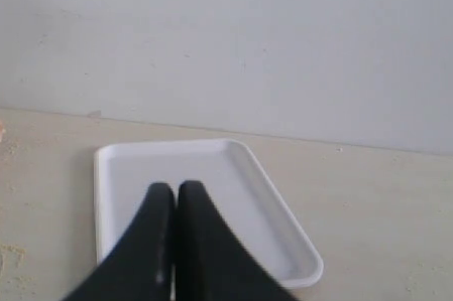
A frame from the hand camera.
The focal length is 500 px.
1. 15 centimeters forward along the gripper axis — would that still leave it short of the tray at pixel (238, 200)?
Yes
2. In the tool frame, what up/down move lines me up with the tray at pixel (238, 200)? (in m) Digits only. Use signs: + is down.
0.238
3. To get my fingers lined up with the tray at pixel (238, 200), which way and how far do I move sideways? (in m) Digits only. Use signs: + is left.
-0.070
